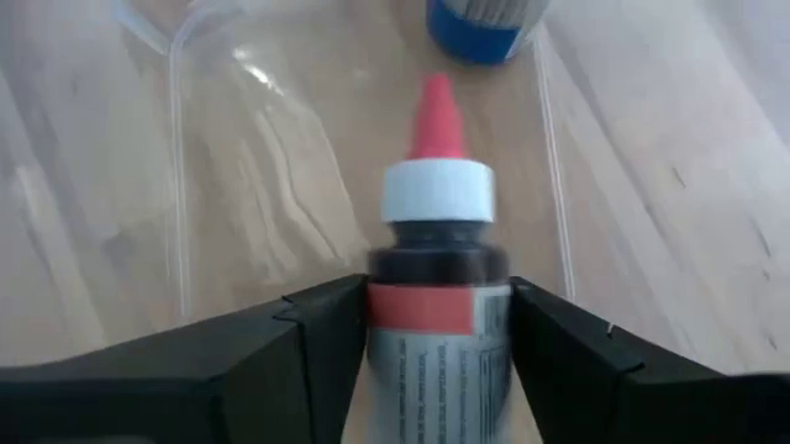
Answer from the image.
How far would the fingers have to move in a straight line to touch the white collar? Tell me briefly.
=> 3 cm in a straight line.
does the red nozzle fall within 2 cm of gripper tips
=> no
Which lies nearer to the arm's fingertips, the food coloring bottle seen at (438,264) or the blue-capped bottle seen at (482,26)? Tell me briefly.
=> The nearer one: the food coloring bottle.
